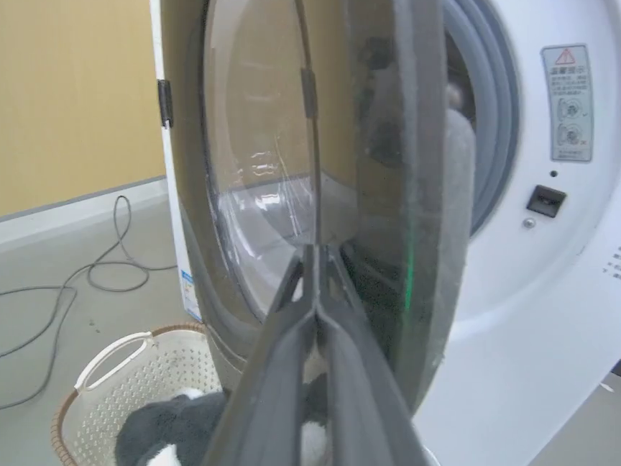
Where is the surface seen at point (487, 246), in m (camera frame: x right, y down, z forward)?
(0.163, 0.012, 0.323)

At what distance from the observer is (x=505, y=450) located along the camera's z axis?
37.6 cm

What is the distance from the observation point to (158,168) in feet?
3.930

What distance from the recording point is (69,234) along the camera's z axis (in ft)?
3.320

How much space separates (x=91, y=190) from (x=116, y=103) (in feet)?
0.886

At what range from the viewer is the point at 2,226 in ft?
2.985

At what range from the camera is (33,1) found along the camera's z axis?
75.5 cm

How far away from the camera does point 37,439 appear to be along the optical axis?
53.0 cm

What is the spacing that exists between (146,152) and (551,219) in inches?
45.13

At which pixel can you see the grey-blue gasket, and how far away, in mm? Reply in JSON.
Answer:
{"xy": [499, 124], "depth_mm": 280}

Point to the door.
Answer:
[282,160]

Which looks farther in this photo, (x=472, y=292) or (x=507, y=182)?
(x=472, y=292)

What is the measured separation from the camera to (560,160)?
0.265 meters

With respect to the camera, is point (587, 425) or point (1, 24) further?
point (1, 24)

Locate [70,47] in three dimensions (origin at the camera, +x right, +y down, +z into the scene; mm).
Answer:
(-591, -457, 850)

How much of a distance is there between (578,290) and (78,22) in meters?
1.112

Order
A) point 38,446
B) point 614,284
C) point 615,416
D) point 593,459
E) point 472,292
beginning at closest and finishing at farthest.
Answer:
point 614,284 → point 472,292 → point 38,446 → point 593,459 → point 615,416

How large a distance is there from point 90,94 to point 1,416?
0.778 metres

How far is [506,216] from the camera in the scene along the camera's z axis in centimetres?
30.4
